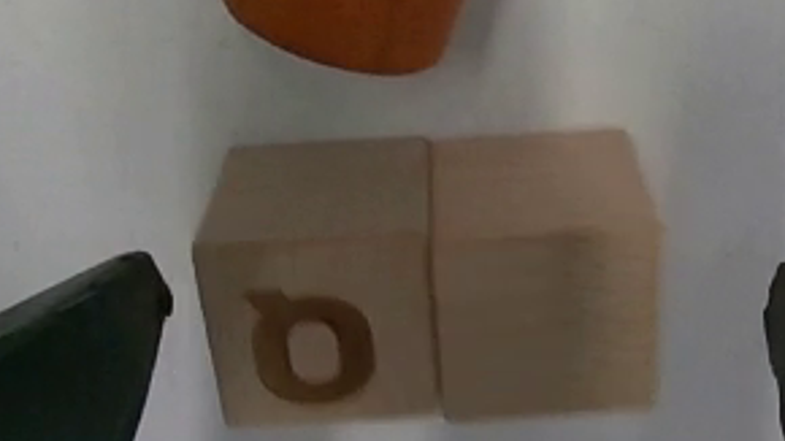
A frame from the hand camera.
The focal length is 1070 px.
The estimated width of the tan cube located at (545,220) is 2.8cm.
Relative to the camera, the tan lettered block located at (309,247) sits at a depth of 13.3cm.
The estimated width of the tan lettered block located at (309,247) is 2.9cm.
Seen from the camera, the tan cube located at (545,220) lies at a depth of 13.7cm.
